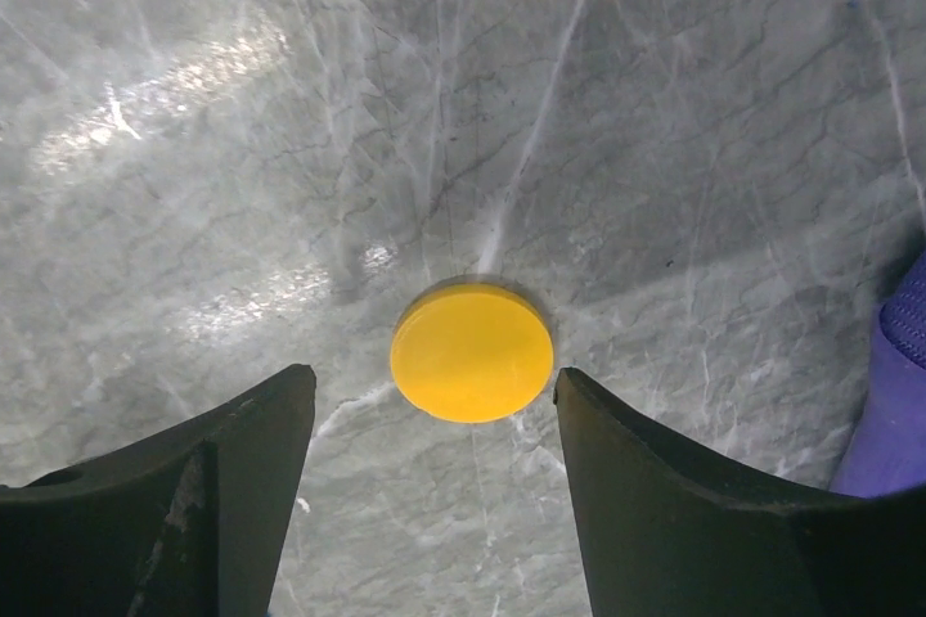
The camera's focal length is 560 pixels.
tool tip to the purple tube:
13 cm
